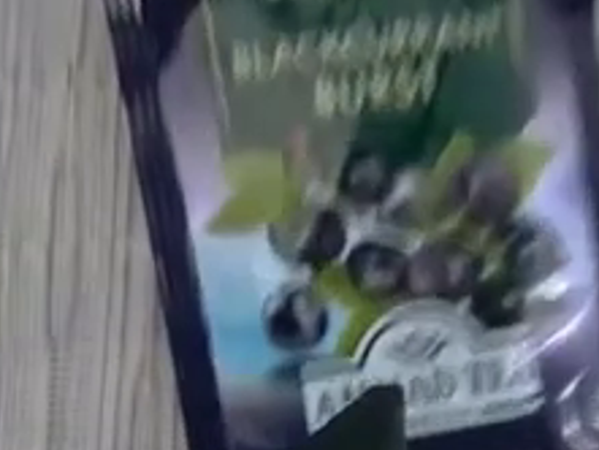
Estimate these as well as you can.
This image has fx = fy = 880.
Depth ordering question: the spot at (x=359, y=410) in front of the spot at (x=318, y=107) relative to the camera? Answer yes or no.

Yes

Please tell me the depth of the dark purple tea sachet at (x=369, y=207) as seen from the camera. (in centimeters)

The camera is 12.2 centimeters from the dark purple tea sachet at (x=369, y=207).

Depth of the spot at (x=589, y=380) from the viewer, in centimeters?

I'd say 12.7 centimeters.

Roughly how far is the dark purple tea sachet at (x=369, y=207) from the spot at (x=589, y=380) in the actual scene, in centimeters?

About 4.2 centimeters apart.

